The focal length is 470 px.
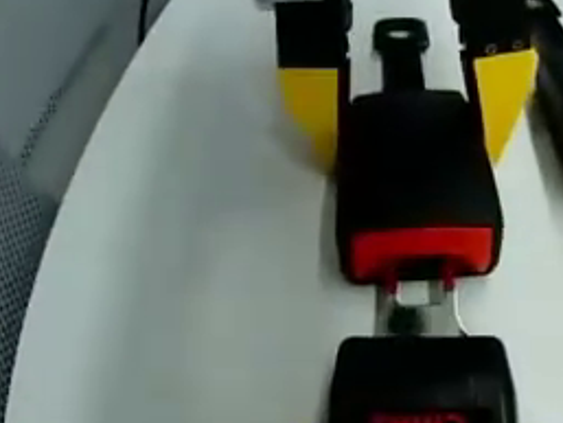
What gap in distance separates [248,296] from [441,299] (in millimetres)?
68

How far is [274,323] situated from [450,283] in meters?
0.061

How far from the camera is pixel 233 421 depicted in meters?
0.142

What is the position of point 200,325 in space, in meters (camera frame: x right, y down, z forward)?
(-0.031, 0.041, 0.165)

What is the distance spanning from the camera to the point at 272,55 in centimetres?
24.6

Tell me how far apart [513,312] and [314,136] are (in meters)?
0.095

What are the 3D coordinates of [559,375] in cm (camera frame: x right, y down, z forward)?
(8.5, 5.3, 12.1)

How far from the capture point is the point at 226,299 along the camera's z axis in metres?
0.168

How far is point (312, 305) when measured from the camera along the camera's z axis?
15.8cm

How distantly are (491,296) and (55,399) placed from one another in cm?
17.1

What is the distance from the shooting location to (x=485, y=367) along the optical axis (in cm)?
10.4

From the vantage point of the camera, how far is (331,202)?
18.1 centimetres

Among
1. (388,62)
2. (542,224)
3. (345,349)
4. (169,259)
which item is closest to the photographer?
(345,349)

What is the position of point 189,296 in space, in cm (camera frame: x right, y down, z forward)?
(-3.6, 3.2, 17.3)

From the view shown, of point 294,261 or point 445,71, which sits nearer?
point 294,261

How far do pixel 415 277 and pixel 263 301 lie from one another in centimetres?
5.4

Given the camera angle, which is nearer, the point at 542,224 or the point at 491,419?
the point at 491,419

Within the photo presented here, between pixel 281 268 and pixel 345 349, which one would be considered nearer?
pixel 345 349

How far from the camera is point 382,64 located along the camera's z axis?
20.8 cm

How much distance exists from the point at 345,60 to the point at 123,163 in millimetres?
128

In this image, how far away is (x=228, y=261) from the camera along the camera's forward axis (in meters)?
0.177

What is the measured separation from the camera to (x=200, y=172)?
0.207 meters

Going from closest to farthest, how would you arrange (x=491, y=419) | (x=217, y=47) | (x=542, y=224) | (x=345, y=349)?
1. (x=491, y=419)
2. (x=345, y=349)
3. (x=542, y=224)
4. (x=217, y=47)
